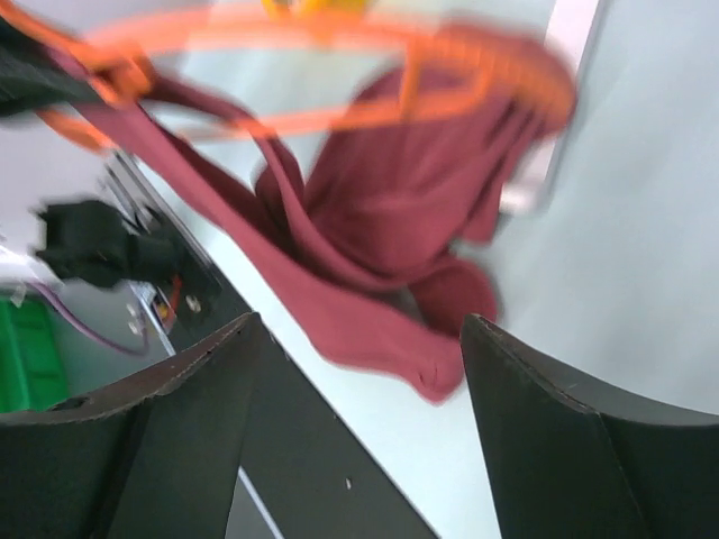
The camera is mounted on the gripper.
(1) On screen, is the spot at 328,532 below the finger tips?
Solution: Yes.
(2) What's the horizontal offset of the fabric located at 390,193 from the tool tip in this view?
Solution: Right 0.8 inches.
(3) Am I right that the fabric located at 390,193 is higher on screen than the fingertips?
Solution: Yes.
